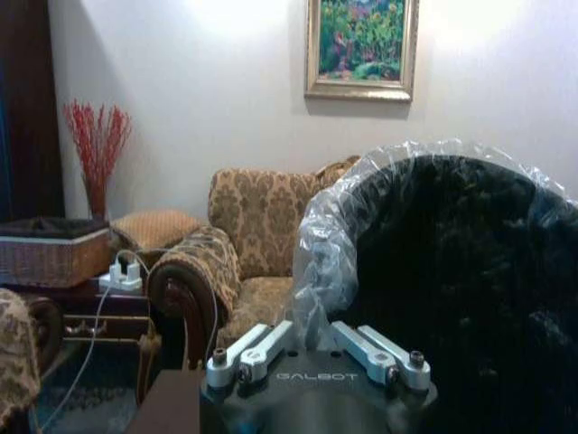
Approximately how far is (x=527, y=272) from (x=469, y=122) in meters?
2.374

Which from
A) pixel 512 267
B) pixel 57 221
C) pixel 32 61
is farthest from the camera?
pixel 32 61

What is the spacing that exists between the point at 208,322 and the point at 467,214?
1291 millimetres

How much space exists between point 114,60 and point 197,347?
5.664 feet

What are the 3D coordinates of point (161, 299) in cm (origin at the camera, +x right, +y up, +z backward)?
(-60.4, -28.0, -134.2)

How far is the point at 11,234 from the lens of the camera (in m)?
1.441

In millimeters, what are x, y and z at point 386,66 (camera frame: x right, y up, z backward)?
(693, 842, -2157)

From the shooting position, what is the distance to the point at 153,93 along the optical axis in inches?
84.29

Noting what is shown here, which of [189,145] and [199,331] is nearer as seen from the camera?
[199,331]

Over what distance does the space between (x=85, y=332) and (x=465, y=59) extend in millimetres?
2768

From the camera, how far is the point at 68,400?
156.5cm

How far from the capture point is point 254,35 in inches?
83.46

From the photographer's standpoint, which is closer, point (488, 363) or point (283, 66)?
point (488, 363)

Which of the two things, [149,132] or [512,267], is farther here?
[149,132]

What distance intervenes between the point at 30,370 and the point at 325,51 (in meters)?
2.057

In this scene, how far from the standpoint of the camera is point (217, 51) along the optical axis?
2125mm

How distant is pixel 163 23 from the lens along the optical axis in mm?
2091

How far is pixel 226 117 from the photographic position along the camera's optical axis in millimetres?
2175

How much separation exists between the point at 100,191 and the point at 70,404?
3.355ft

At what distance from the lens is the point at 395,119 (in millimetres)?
2207

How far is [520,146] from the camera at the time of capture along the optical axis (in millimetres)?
2244

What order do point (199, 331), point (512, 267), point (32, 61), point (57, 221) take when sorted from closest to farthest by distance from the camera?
point (512, 267) → point (199, 331) → point (57, 221) → point (32, 61)

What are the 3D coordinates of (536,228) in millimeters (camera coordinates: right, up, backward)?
(188, -6, -223)
